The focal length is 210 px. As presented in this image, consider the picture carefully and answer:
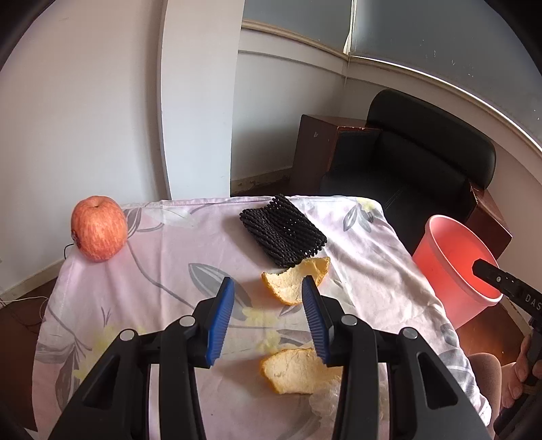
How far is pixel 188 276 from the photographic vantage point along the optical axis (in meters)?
0.215

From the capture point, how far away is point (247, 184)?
1.243 metres

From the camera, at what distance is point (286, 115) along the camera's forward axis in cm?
113.4

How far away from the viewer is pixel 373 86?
1.045 m

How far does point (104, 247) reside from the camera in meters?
0.186

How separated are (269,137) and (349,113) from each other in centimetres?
69.9

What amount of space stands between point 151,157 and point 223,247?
68.0 cm

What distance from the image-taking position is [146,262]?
0.715 feet

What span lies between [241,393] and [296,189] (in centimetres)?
87.9

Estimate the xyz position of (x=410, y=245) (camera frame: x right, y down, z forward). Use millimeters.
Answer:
(423, 50, 525)

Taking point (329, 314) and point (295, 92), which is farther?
point (295, 92)

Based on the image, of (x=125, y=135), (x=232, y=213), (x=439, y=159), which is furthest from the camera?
(x=439, y=159)

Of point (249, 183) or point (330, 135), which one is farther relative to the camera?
point (249, 183)

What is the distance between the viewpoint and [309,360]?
6.06 inches

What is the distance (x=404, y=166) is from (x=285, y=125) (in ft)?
2.426

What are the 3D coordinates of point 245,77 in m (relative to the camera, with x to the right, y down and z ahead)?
(-0.120, -0.753, 0.827)

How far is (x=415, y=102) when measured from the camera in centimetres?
78.7
